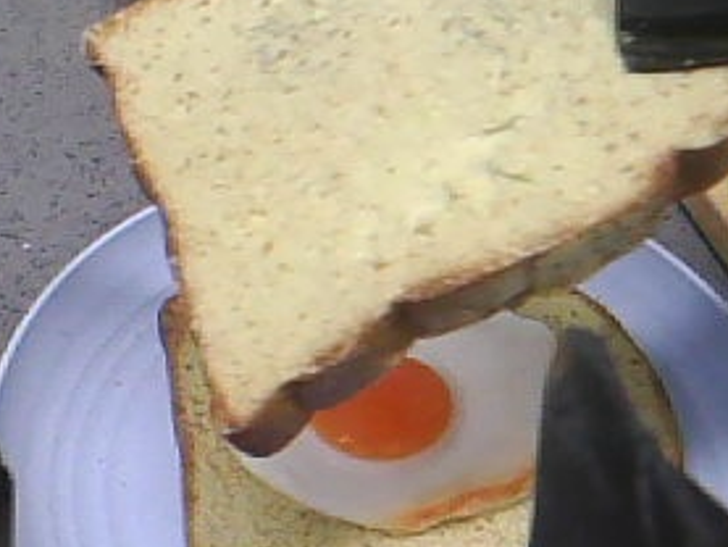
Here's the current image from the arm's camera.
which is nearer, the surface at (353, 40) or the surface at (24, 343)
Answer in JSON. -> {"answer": "surface at (353, 40)"}
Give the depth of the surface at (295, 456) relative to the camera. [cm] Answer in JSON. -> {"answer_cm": 34.6}
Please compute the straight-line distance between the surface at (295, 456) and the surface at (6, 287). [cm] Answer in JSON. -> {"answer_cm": 14.3}
